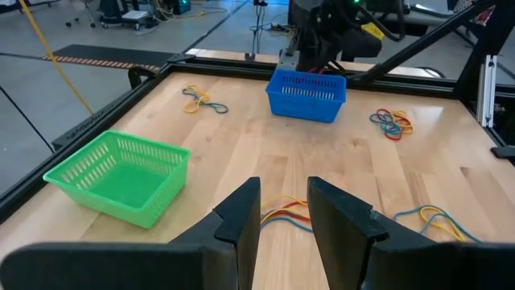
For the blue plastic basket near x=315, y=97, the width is 15.3 cm.
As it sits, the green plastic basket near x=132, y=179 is 5.8 cm tall.
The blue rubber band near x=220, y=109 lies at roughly 56.3 cm from the camera.
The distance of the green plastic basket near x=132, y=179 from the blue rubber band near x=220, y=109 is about 23.9 cm.
